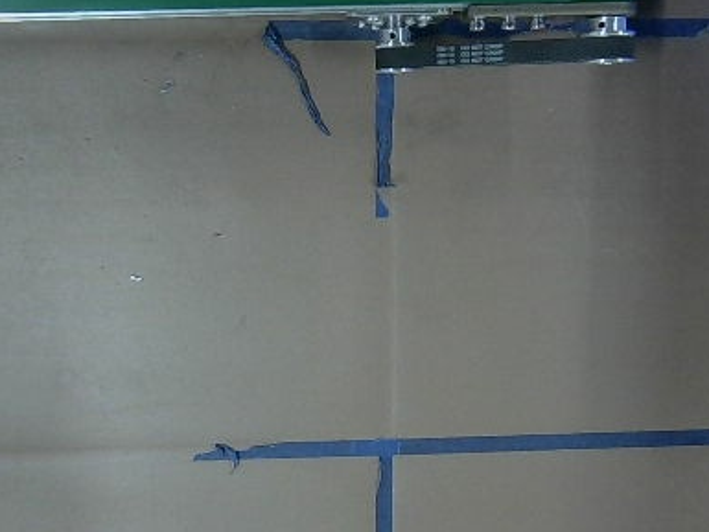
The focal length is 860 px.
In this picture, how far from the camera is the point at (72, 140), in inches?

18.8

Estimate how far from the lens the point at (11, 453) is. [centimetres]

50.7

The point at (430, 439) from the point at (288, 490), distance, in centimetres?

9.1

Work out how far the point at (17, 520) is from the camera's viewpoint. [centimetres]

51.4

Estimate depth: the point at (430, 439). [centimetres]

51.3

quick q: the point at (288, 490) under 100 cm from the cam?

yes

